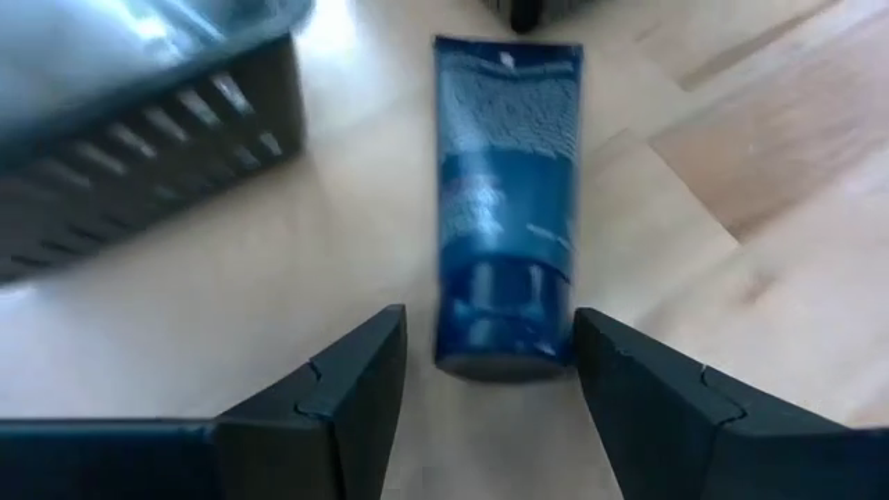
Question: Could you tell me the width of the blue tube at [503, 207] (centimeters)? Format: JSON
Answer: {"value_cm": 3.0}

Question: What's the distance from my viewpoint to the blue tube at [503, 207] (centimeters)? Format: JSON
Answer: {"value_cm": 9.6}

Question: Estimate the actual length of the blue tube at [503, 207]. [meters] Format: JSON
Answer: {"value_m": 0.081}

